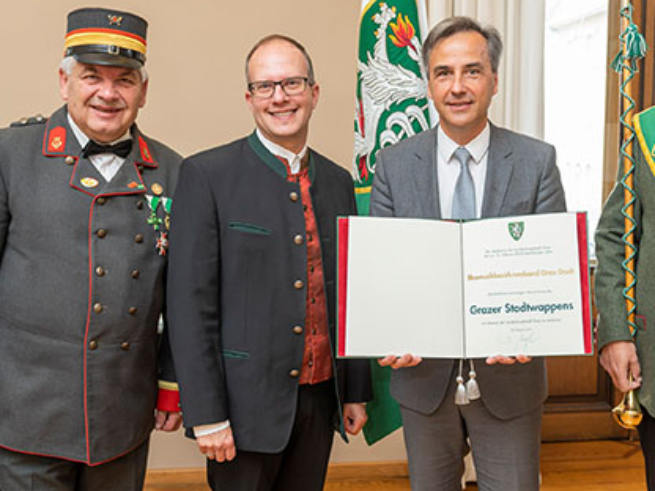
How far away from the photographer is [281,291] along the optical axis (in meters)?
1.63

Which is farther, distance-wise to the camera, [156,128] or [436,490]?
[156,128]

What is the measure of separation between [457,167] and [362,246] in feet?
1.12

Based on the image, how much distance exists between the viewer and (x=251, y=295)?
1620 mm

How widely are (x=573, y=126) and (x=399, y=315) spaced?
2.21m

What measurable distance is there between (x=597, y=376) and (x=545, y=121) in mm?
1307

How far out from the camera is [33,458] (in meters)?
1.62

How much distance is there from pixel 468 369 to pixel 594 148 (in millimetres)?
2100

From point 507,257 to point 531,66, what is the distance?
173 cm

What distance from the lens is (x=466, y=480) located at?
9.94 ft

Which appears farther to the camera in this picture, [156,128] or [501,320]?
[156,128]

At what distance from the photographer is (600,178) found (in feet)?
11.0

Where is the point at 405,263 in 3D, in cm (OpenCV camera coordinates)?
(17, 4, 152)

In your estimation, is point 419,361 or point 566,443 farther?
point 566,443

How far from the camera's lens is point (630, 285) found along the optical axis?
5.45ft

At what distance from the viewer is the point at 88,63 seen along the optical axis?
1610 millimetres

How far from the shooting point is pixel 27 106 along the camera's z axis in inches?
118

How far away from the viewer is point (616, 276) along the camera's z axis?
5.54 feet

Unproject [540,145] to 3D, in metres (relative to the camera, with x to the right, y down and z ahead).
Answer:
(0.51, -0.24, 1.63)

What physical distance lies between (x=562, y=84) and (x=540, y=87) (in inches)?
17.1

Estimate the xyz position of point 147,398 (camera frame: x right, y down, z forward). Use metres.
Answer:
(-0.43, 0.37, 1.69)
